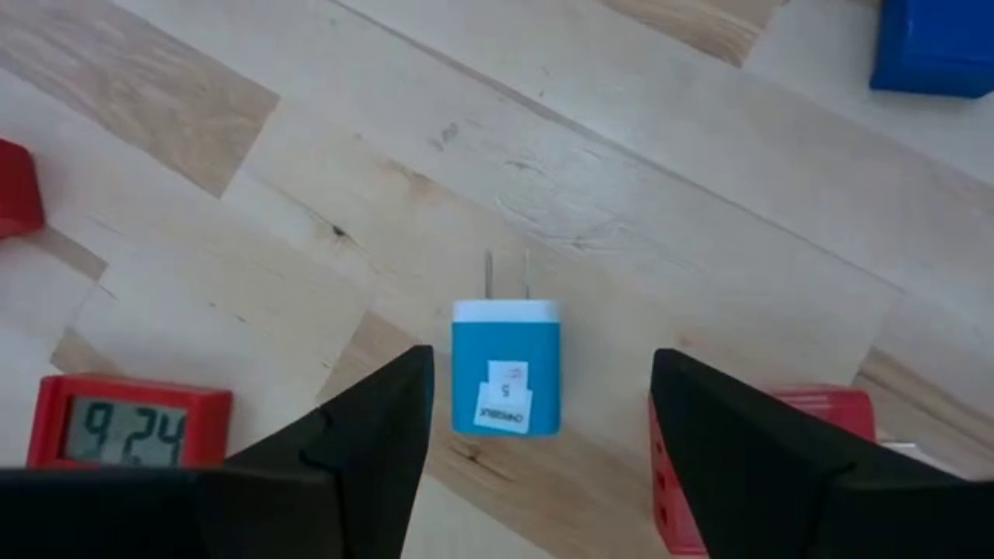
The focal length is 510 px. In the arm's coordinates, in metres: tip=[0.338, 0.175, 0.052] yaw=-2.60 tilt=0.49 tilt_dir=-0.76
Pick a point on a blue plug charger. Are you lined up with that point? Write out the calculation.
Blue plug charger: at (505, 365)
Spot straight below the gripper: (551, 359)
Gap right in the picture ≈ -0.013 m
Gap up in the picture ≈ -0.002 m
Picture right, in the arm's axes = (cos(yaw), sin(yaw)) = (cos(-2.60), sin(-2.60)) = (-0.857, -0.516)
Picture up, in the arm's axes = (-sin(yaw), cos(yaw)) = (0.516, -0.857)
Move = gap right × picture right + gap up × picture up = -0.013 × (-0.857, -0.516) + (-0.002) × (0.516, -0.857) = (0.010, 0.008) m
New position = tip + move = (0.338, 0.175) + (0.010, 0.008) = (0.348, 0.183) m
Distance to move = √(0.010² + 0.008²) = 0.013 m
Lined up (within 0.02 m)? 0.013 < 0.02, so yes
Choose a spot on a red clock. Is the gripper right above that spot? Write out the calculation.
Red clock: at (132, 423)
Spot straight below the gripper: (551, 359)
Gap right in the picture ≈ -0.145 m
Gap up in the picture ≈ -0.025 m
Picture right, in the arm's axes = (cos(yaw), sin(yaw)) = (cos(-2.60), sin(-2.60)) = (-0.857, -0.516)
Picture up, in the arm's axes = (-sin(yaw), cos(yaw)) = (0.516, -0.857)
Move = gap right × picture right + gap up × picture up = -0.145 × (-0.857, -0.516) + (-0.025) × (0.516, -0.857) = (0.111, 0.096) m
New position = tip + move = (0.338, 0.175) + (0.111, 0.096) = (0.449, 0.271) m
Distance to move = √(0.111² + 0.096²) = 0.147 m
Lined up (within 0.02 m)? 0.147 ≥ 0.02, so no
